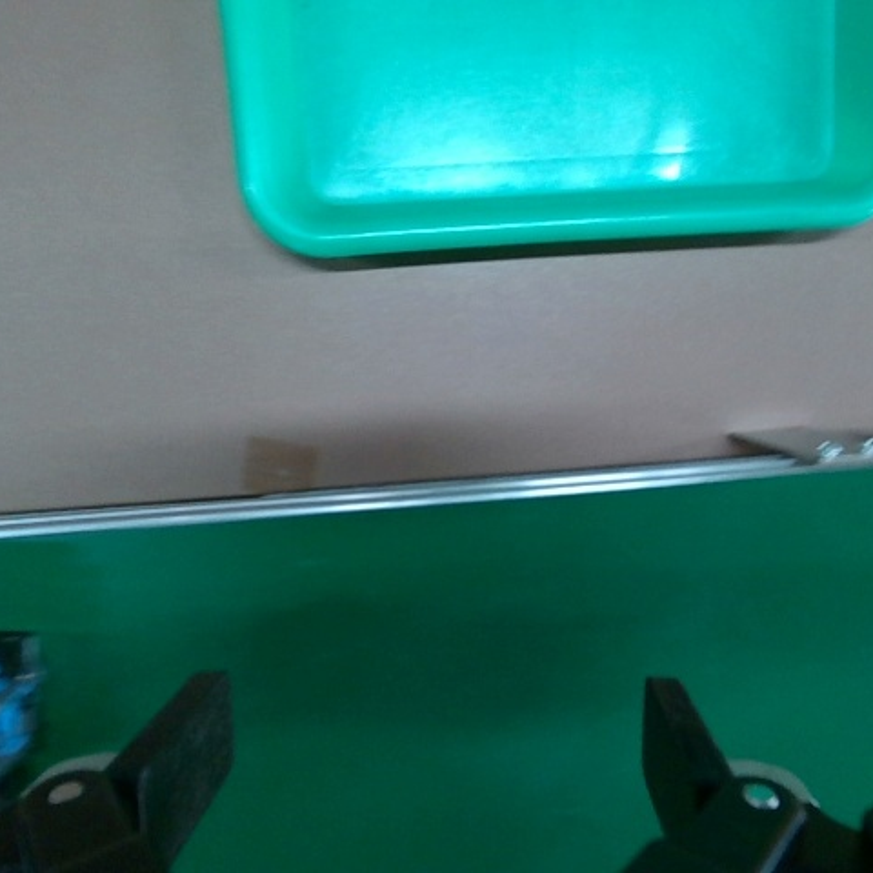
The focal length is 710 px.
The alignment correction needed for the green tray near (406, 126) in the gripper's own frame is 2.1 centimeters to the left and 16.8 centimeters up.
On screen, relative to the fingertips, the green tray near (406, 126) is higher.
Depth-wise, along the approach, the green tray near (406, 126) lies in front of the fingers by 13.0 centimeters.
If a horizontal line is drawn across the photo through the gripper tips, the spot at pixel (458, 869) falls below it.
